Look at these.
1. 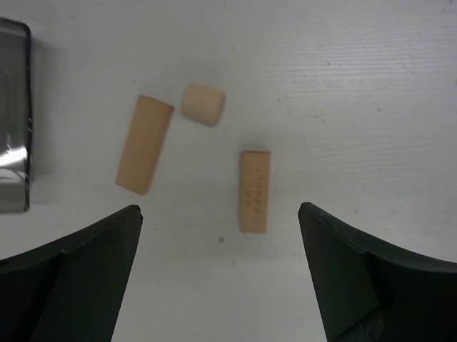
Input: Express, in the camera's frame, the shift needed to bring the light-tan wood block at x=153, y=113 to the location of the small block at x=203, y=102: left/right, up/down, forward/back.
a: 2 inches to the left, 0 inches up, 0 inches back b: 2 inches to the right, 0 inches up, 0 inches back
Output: b: 2 inches to the right, 0 inches up, 0 inches back
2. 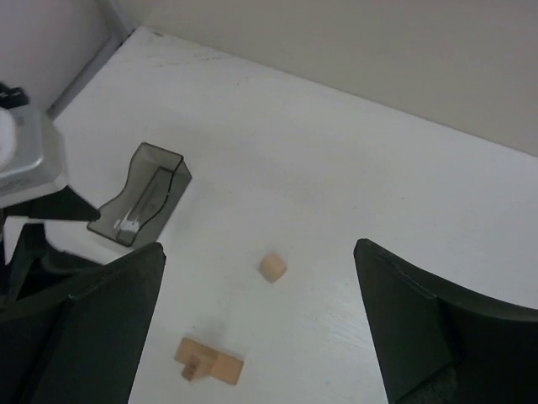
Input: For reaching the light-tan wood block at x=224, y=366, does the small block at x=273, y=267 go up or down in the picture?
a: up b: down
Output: b: down
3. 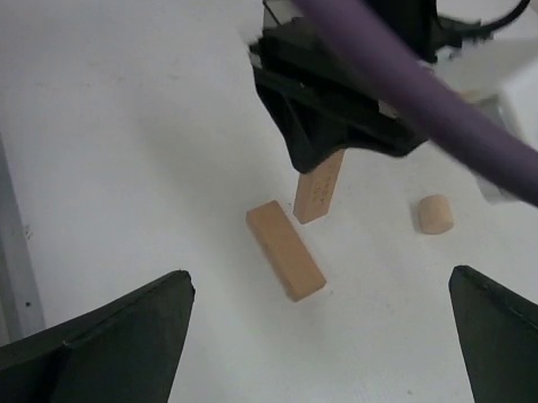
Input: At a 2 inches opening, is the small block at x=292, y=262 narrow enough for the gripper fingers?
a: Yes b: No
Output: a: Yes
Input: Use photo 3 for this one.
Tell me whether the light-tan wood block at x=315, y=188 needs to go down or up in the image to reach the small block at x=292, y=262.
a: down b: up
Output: a: down
